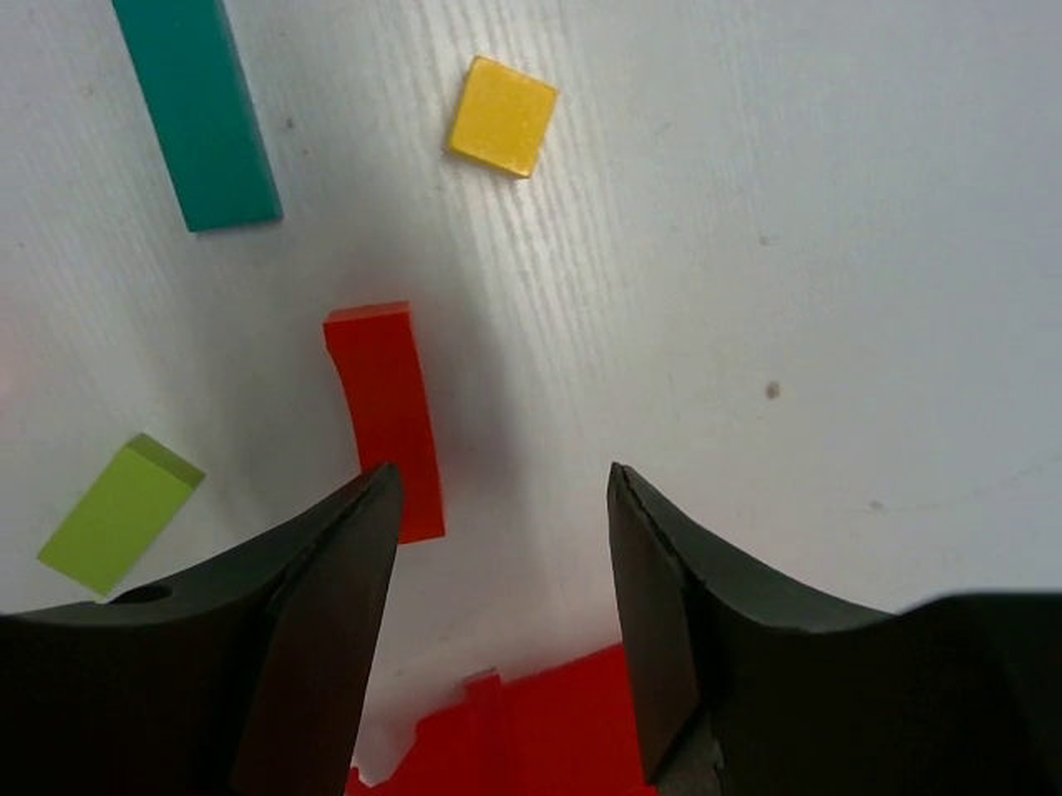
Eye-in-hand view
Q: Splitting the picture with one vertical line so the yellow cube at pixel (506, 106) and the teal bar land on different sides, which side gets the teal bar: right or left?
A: left
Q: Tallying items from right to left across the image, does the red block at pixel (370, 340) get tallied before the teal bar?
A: yes
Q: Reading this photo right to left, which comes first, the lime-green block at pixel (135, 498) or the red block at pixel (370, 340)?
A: the red block
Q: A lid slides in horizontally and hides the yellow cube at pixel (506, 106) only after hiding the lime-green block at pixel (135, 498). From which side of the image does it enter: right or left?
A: left
